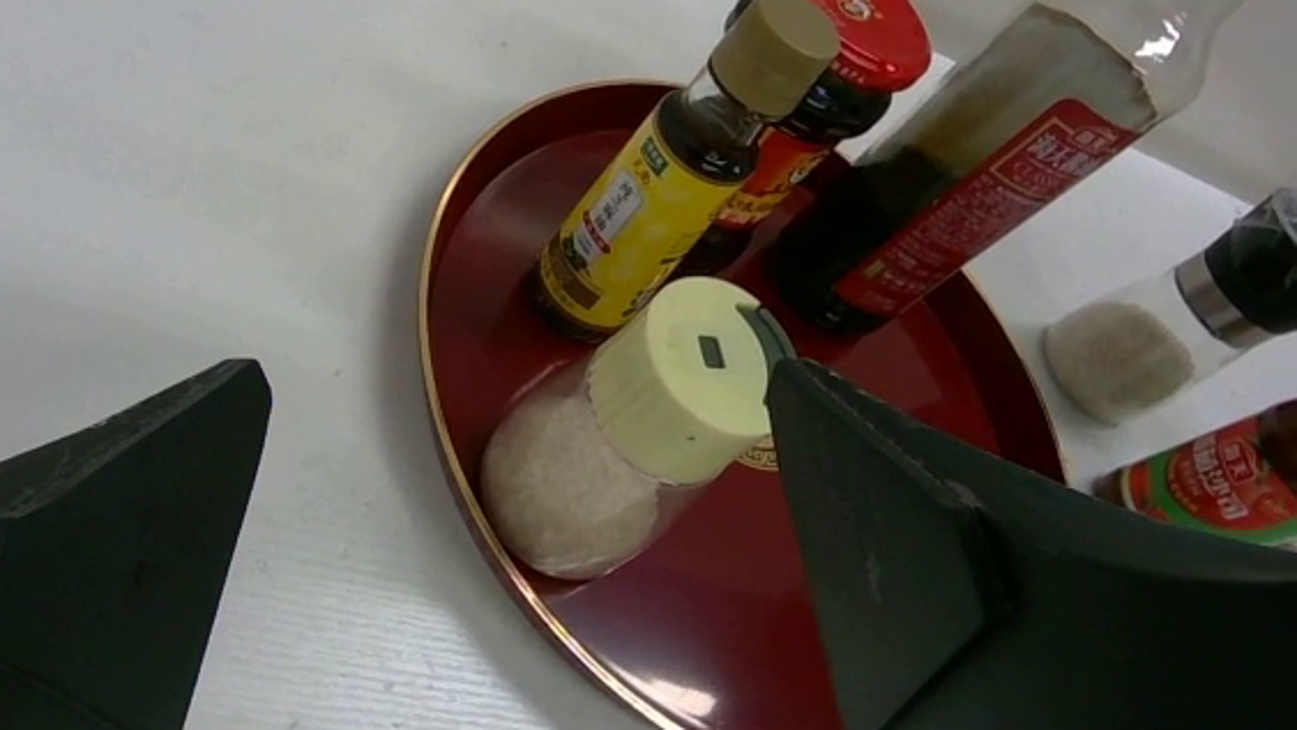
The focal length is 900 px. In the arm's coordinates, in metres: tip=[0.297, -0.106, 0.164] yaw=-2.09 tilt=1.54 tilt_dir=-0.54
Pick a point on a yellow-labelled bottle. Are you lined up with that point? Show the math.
Yellow-labelled bottle: pixel (655, 199)
Spot straight below the gripper: (302, 629)
Offset right in the image ≈ 0.073 m
Offset up in the image ≈ 0.116 m
Image right, in the arm's axes = (cos(yaw), sin(yaw)) = (cos(-2.09), sin(-2.09)) = (-0.496, -0.868)
Image up, in the arm's axes = (-sin(yaw), cos(yaw)) = (0.868, -0.496)
Move = offset right * image right + offset up * image up = 0.073 * (-0.496, -0.868) + 0.116 * (0.868, -0.496) = (0.064, -0.121) m
Target = tip + move = (0.297, -0.106) + (0.064, -0.121) = (0.361, -0.227) m
Length of the move = sqrt(0.064^2 + (-0.121)^2) = 0.137 m
Lined up (within 0.02 m)? 0.137 >= 0.02, so no
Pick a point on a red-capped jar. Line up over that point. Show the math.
Red-capped jar: pixel (885, 54)
Spot straight below the gripper: (302, 629)
Offset right in the image ≈ 0.133 m
Offset up in the image ≈ 0.162 m
Image right, in the arm's axes = (cos(yaw), sin(yaw)) = (cos(-2.09), sin(-2.09)) = (-0.496, -0.868)
Image up, in the arm's axes = (-sin(yaw), cos(yaw)) = (0.868, -0.496)
Move = offset right * image right + offset up * image up = 0.133 * (-0.496, -0.868) + 0.162 * (0.868, -0.496) = (0.075, -0.196) m
Target = tip + move = (0.297, -0.106) + (0.075, -0.196) = (0.372, -0.302) m
Length of the move = sqrt(0.075^2 + (-0.196)^2) = 0.210 m
Already lined up (within 0.02 m)? 0.210 >= 0.02, so no
